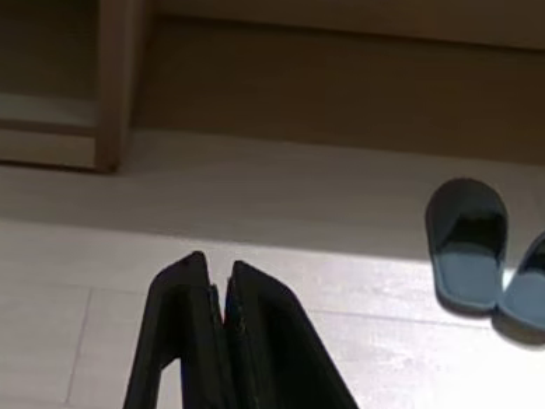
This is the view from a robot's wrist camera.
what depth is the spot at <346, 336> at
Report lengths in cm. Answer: The spot at <346, 336> sits about 109.5 cm away.
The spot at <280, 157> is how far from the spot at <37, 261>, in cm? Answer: Roughly 43.1 cm in a straight line.
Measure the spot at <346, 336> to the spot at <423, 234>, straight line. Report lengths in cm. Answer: Roughly 25.0 cm.
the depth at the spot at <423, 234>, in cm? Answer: Estimated at 128.3 cm.
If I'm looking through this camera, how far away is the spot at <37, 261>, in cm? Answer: That's 112.9 cm.
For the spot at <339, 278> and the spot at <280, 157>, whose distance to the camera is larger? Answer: The spot at <280, 157>, I'd say.
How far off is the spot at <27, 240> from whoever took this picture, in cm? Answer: The depth is 115.8 cm.
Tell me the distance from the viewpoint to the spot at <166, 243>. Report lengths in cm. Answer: I'd estimate 118.6 cm.
